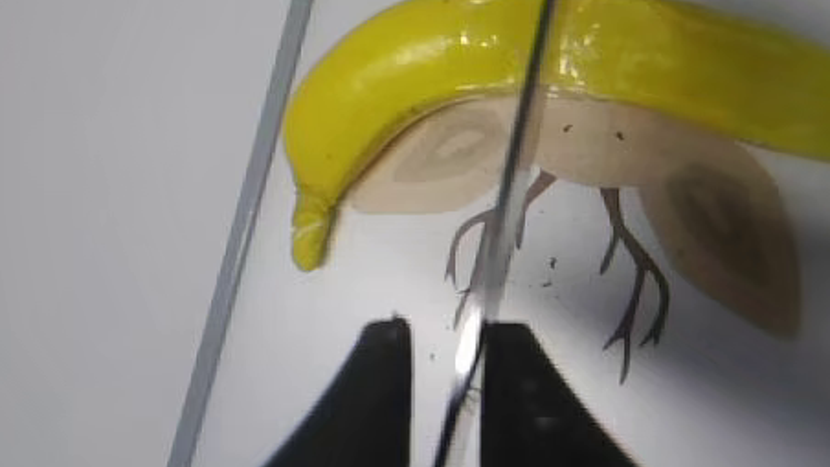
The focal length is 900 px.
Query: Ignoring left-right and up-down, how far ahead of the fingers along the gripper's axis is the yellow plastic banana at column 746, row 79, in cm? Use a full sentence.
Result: Measured along the approach axis, the fingertips are short of the yellow plastic banana at column 746, row 79 by 13.0 cm.
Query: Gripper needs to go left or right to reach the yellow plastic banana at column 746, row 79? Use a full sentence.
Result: In this image, the yellow plastic banana at column 746, row 79 sits on the gripper's right.
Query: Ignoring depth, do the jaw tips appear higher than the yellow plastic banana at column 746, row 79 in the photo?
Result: No.
